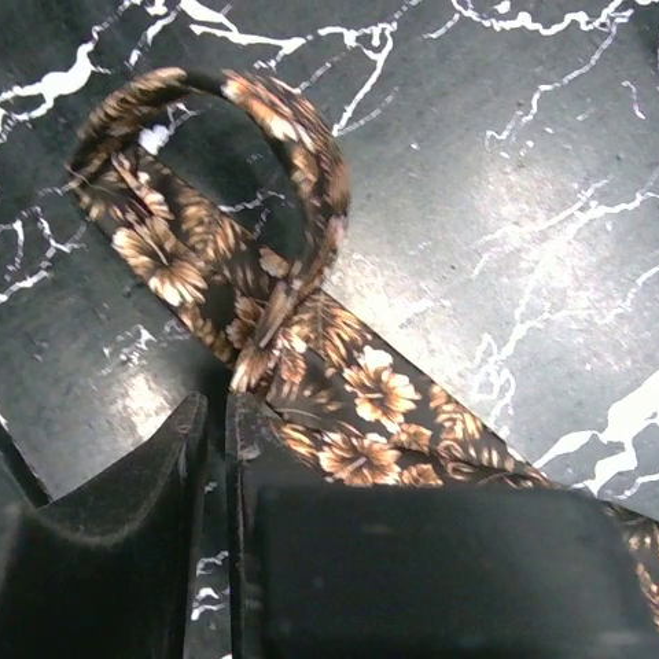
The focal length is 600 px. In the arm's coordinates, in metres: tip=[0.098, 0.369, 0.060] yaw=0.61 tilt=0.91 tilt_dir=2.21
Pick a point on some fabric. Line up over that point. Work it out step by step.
Fabric: pixel (375, 424)
Going straight down, the gripper lands at: (225, 394)
Offset right in the image ≈ 0.048 m
Offset up in the image ≈ -0.010 m
Image right, in the arm's axes = (cos(yaw), sin(yaw)) = (cos(0.61), sin(0.61)) = (0.820, 0.573)
Image up, in the arm's axes = (-sin(yaw), cos(yaw)) = (-0.573, 0.820)
Move = offset right * image right + offset up * image up = 0.048 * (0.820, 0.573) + (-0.010) * (-0.573, 0.820) = (0.045, 0.019) m
Target = tip + move = (0.098, 0.369) + (0.045, 0.019) = (0.143, 0.388) m
Distance to move = sqrt(0.045^2 + 0.019^2) = 0.049 m
Lined up before moving (within 0.02 m)? 0.049 >= 0.02, so no
